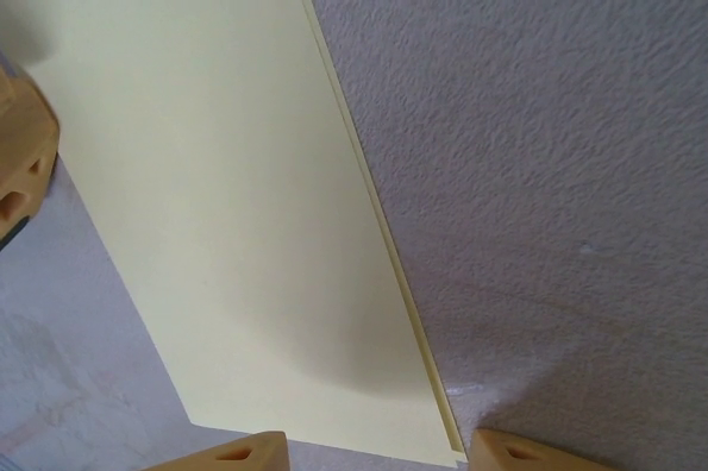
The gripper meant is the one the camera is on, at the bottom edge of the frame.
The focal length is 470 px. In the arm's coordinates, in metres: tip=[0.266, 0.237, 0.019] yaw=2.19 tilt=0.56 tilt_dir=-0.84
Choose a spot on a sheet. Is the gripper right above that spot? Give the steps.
Sheet: pixel (238, 238)
Going straight down, the gripper lands at: (406, 419)
Offset right in the image ≈ -0.043 m
Offset up in the image ≈ 0.033 m
Image right, in the arm's axes = (cos(yaw), sin(yaw)) = (cos(2.19), sin(2.19)) = (-0.580, 0.814)
Image up, in the arm's axes = (-sin(yaw), cos(yaw)) = (-0.814, -0.580)
Move = offset right × image right + offset up × image up = -0.043 × (-0.580, 0.814) + 0.033 × (-0.814, -0.580) = (-0.002, -0.054) m
Goal = tip + move = (0.266, 0.237) + (-0.002, -0.054) = (0.264, 0.183) m
Distance to move = √((-0.002)² + (-0.054)²) = 0.054 m
Lined up (within 0.02 m)? 0.054 ≥ 0.02, so no
